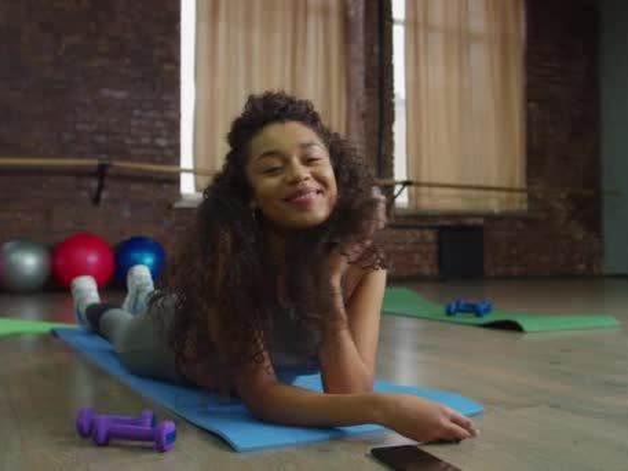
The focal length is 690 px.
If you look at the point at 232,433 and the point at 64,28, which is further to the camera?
the point at 64,28

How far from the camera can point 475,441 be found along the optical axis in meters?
1.18

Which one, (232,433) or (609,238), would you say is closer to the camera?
(232,433)

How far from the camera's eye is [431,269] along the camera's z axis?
19.9 ft

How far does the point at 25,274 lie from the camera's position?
419 cm

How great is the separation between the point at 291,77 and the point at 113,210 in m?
1.71

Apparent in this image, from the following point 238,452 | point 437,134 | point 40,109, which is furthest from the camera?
point 437,134

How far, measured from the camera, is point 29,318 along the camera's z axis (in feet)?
9.90

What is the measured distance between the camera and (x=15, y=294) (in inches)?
168

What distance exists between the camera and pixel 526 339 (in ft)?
8.14

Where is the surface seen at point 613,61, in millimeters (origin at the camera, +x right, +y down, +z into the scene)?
(2973, -1732, 6991)

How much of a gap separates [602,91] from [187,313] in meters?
6.79

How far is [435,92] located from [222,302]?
5.12 metres

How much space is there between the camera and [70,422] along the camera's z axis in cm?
130

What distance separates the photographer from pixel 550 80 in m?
6.75

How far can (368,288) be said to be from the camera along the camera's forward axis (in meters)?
1.33

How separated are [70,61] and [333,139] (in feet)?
12.6

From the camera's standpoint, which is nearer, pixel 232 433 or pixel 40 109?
pixel 232 433

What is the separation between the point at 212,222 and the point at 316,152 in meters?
0.23

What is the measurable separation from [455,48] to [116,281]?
3.56m

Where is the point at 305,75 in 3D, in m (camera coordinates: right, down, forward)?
(-0.07, -1.26, 5.44)

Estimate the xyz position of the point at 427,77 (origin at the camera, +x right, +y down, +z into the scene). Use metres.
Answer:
(0.97, -1.35, 5.97)

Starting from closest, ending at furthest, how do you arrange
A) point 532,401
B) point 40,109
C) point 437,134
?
point 532,401, point 40,109, point 437,134
